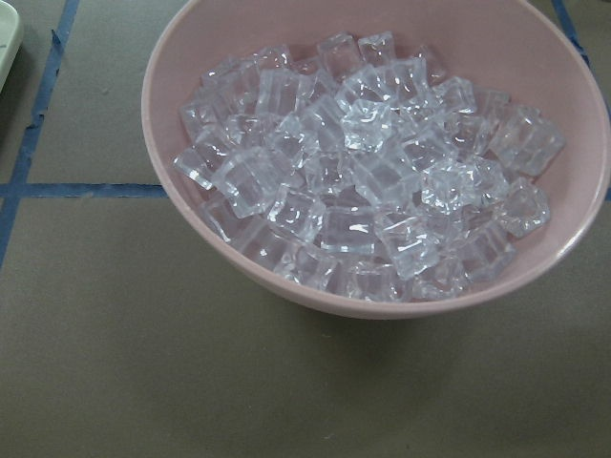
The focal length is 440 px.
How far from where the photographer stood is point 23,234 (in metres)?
0.26

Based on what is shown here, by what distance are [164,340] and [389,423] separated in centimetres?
12.5

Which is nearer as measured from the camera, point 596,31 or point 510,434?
point 510,434

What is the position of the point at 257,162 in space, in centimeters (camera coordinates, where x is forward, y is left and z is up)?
(20.7, 2.3, 3.2)

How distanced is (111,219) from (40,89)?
0.394ft

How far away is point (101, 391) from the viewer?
0.23m

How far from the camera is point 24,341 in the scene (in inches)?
9.18

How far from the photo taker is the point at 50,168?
279 millimetres

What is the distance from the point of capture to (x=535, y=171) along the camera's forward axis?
8.61 inches

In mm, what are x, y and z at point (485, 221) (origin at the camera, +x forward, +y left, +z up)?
(211, -85, 5)

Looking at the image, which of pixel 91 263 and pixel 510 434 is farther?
pixel 91 263

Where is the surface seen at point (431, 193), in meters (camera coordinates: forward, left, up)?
(0.215, -0.061, 0.019)

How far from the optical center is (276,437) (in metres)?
0.22

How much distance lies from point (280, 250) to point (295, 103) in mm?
88

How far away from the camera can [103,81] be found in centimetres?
31.1

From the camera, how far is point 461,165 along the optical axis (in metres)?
0.22

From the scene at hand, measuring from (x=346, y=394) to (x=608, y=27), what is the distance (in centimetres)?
36.8

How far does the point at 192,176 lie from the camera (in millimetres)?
198

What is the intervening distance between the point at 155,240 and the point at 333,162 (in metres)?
0.12

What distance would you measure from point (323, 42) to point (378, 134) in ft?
0.24

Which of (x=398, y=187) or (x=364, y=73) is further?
(x=364, y=73)

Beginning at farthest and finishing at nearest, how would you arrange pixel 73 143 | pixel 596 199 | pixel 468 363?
pixel 73 143
pixel 468 363
pixel 596 199

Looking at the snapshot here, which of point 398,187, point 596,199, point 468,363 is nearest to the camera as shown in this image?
point 596,199
